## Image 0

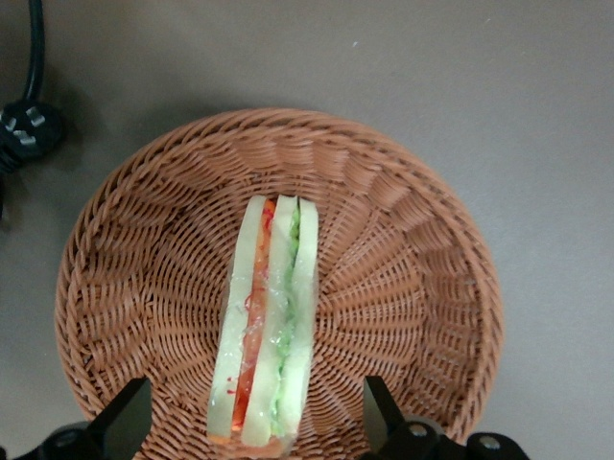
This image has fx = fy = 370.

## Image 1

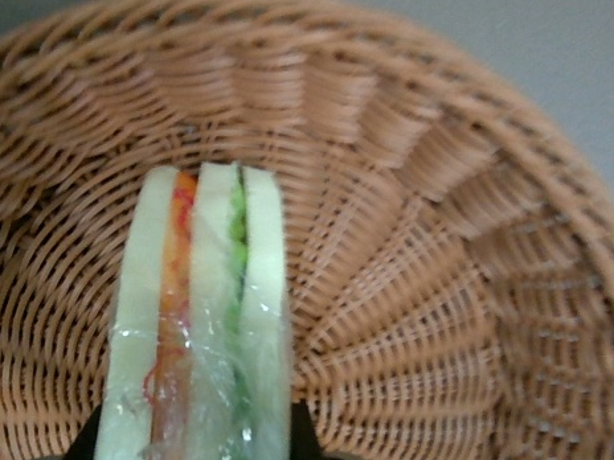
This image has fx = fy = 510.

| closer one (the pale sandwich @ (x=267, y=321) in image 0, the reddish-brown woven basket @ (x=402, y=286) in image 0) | the pale sandwich |
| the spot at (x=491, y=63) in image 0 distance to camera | 10.1 inches |
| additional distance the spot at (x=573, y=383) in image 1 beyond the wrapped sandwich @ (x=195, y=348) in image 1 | 2.0 inches |
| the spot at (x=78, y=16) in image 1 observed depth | 5.6 inches |
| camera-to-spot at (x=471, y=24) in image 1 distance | 7.9 inches |
